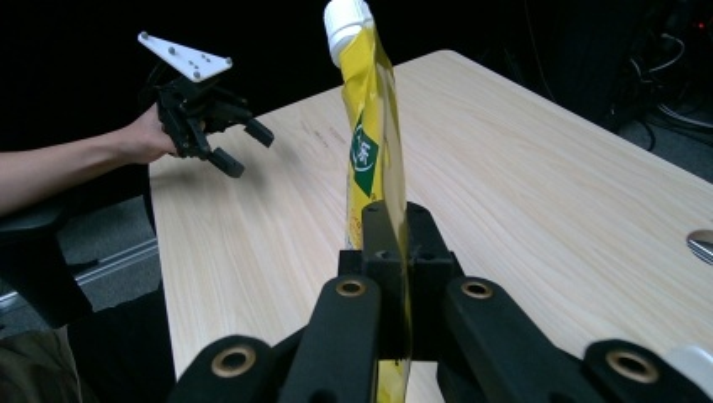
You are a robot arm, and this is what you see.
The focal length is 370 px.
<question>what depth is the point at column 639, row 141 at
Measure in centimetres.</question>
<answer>The depth is 149.0 centimetres.</answer>
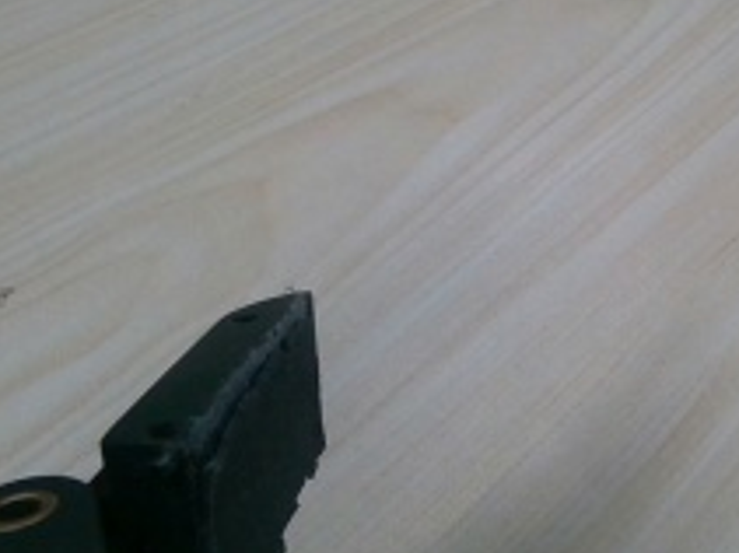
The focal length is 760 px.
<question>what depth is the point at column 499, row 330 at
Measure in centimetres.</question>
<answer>The depth is 16.9 centimetres.</answer>
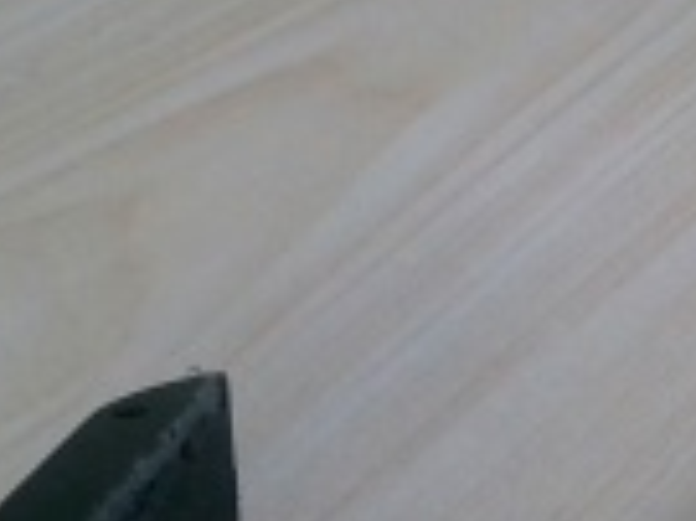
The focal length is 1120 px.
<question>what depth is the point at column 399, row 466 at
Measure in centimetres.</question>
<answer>The depth is 16.2 centimetres.</answer>
